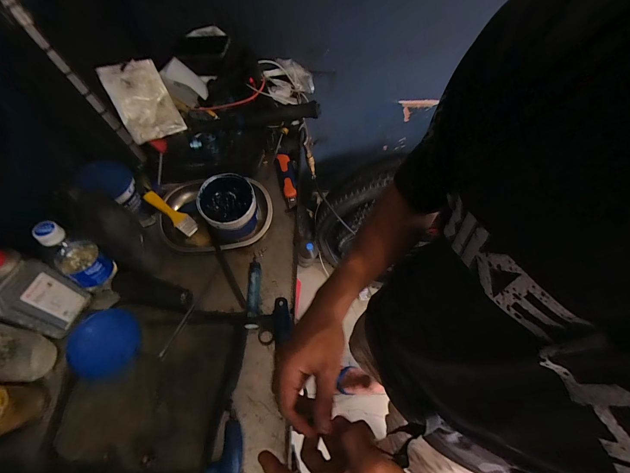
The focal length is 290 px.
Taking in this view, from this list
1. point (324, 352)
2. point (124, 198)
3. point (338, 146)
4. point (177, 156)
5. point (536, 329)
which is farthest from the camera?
point (338, 146)

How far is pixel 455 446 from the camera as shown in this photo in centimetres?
42.8

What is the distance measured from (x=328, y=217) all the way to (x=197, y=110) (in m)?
0.61

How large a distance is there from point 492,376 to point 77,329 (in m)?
0.58

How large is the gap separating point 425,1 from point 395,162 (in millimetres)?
481

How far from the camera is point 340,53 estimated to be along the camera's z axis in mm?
826

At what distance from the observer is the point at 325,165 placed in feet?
3.72

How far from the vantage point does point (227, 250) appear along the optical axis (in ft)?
1.87

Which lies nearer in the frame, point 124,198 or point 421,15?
point 124,198

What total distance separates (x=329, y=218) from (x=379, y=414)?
82.0 cm

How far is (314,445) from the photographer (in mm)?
343

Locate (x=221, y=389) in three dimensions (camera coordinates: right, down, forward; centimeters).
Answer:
(-14.3, 23.4, 44.3)

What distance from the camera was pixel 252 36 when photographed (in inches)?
30.18

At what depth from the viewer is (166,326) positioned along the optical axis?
49.3cm

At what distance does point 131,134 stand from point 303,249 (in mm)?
753

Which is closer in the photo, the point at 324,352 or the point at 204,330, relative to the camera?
the point at 324,352

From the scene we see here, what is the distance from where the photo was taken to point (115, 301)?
1.657ft

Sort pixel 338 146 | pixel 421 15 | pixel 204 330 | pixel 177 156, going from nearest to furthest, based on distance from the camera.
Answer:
pixel 204 330, pixel 177 156, pixel 421 15, pixel 338 146

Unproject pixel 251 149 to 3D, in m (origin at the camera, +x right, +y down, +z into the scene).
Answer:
(-0.147, -0.201, 0.669)

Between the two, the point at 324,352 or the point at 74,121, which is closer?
the point at 324,352

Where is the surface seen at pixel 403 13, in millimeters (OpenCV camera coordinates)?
(232, -586, 763)

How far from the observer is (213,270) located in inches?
21.89

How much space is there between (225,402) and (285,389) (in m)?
0.17
